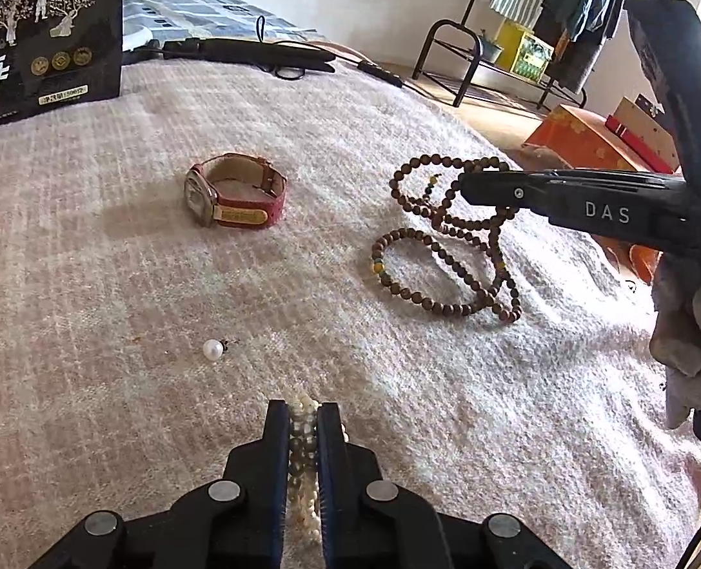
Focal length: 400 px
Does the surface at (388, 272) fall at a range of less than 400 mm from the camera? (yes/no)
yes

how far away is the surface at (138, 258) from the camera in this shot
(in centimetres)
about 17.7 cm

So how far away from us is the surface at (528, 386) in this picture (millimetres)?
about 204 mm

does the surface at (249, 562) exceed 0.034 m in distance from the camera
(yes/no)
yes

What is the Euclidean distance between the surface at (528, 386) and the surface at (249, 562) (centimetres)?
about 18.7 cm

